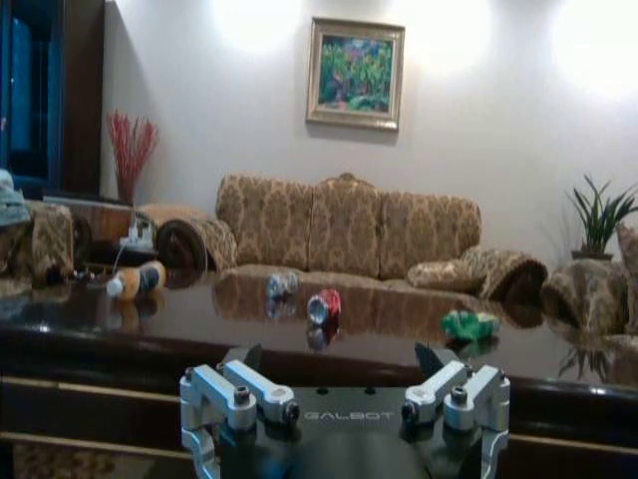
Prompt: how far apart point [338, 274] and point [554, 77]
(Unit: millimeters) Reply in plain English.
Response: Measured point to point, point [338, 274] and point [554, 77] are 2248 millimeters apart.

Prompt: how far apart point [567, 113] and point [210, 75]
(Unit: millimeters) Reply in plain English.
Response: Measured point to point, point [567, 113] and point [210, 75] are 3037 millimeters apart.

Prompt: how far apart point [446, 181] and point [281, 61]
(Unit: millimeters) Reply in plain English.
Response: Measured point to point, point [446, 181] and point [281, 61] are 1605 millimeters apart.

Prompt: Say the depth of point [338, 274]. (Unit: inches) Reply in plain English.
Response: From where the picture was taken, point [338, 274] is about 86.7 inches away.

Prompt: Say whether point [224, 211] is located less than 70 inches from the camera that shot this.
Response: No

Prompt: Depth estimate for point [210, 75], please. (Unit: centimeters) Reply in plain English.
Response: Measured from the camera, point [210, 75] is 278.9 centimeters away.

